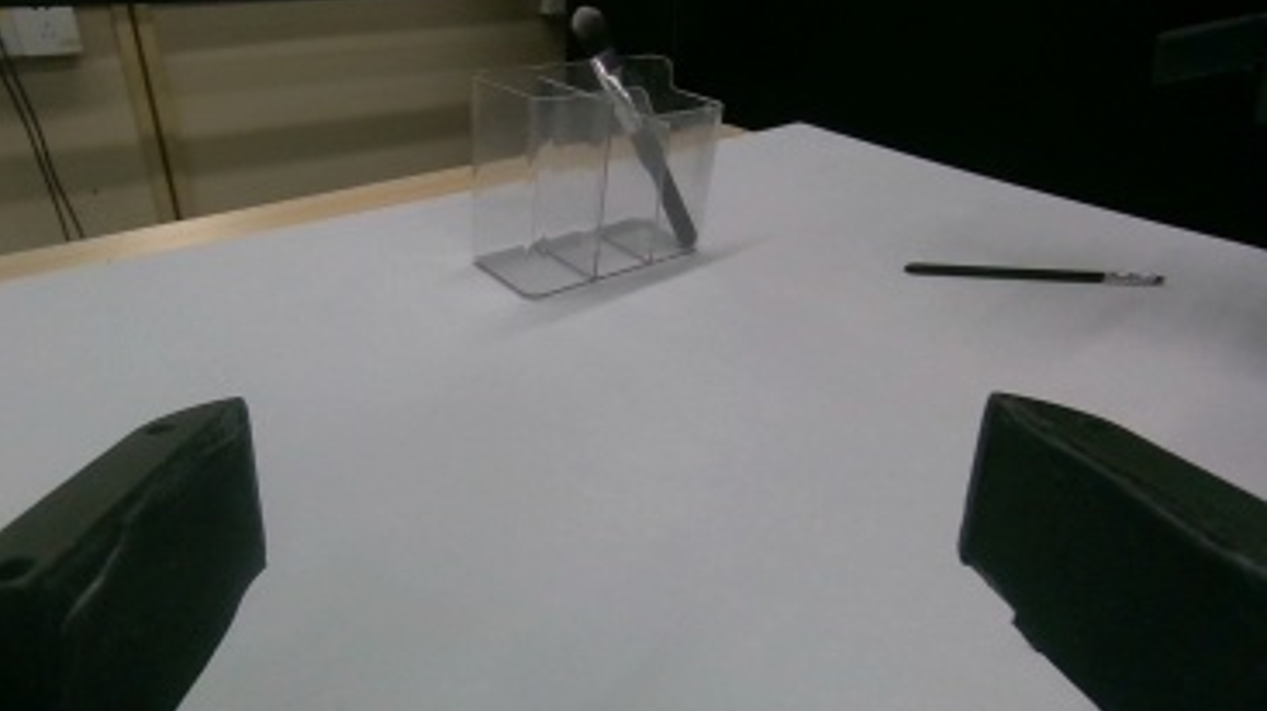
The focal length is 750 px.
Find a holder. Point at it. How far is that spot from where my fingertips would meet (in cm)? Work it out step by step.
Where the fingertips would meet: at (600, 426), depth ≈ 11.4 cm
Holder: at (592, 153), depth ≈ 35.8 cm
Ahead = object depth − fingertip depth = 35.8 − 11.4 = 24.4 cm
Right of the fingertips ≈ 1.7 cm
Down from the fingertips ≈ -11.4 cm
Distance = √(ahead² + right² + down²) = √(24.4² + 1.7² + (-11.4)²) = 27.0 cm
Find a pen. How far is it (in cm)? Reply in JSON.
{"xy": [1020, 274], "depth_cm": 43.2}
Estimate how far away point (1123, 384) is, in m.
0.339
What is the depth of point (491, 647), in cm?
20.7
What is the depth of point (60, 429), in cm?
27.8
